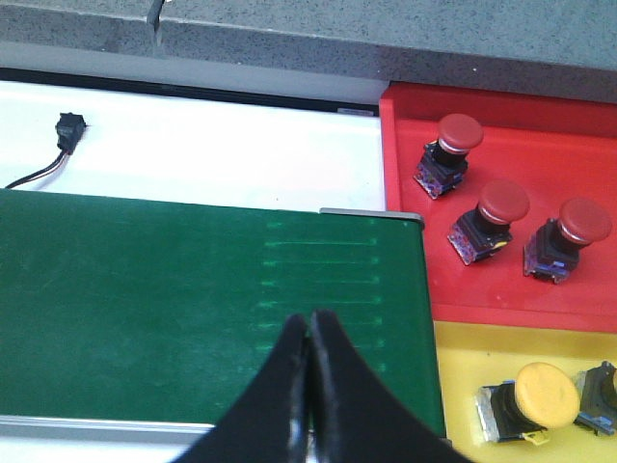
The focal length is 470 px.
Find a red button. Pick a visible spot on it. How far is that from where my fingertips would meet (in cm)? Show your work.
Where the fingertips would meet: at (317, 350), depth ~ 11.7 cm
Red button: at (461, 132), depth ~ 39.3 cm
Forward = object depth - fingertip depth = 39.3 - 11.7 = 27.6 cm
Right of the fingertips ~ 12.6 cm
Down from the fingertips ~ -10.4 cm
Distance = sqrt(forward**2 + right**2 + down**2) = sqrt(27.6**2 + 12.6**2 + (-10.4)**2) = 32.1 cm
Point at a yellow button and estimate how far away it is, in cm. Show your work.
Location: (547, 399)
Opposite edges: (533, 421), (560, 370)
Size in the image = sqrt((560 - 533)**2 + (421 - 370)**2) = 58 px
Real size ~ 3.6 cm
Distance from the camera = focal length * real size / size in the image = 470 * 3.6 / 58 = 29.2 cm
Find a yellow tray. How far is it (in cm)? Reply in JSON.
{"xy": [478, 356], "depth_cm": 37.0}
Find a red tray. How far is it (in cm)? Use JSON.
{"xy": [553, 145], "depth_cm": 50.1}
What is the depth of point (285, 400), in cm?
7.6
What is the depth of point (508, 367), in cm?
36.8
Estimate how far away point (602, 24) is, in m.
0.467
